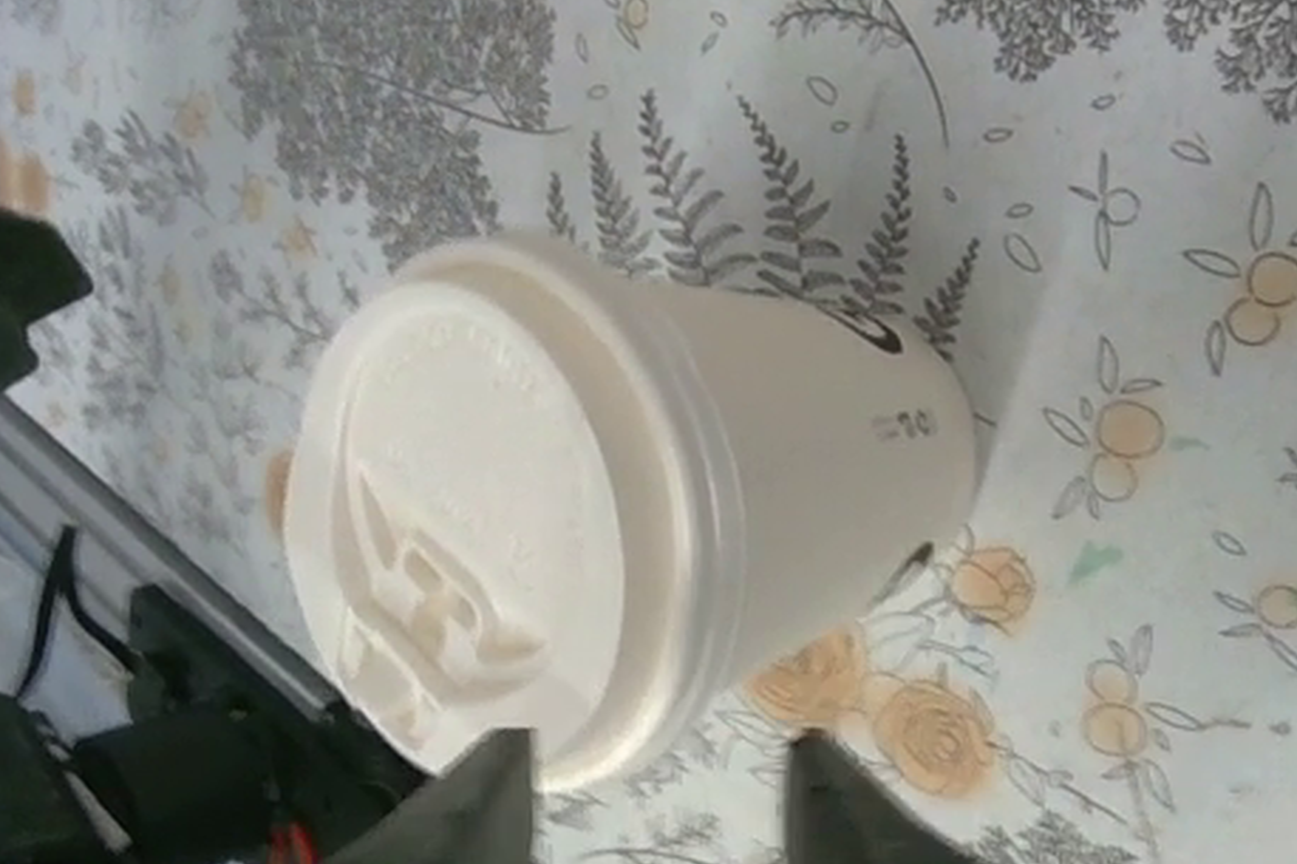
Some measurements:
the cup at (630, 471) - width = 4.2 in.
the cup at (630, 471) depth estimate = 6.5 in.
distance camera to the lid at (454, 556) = 7.5 in.
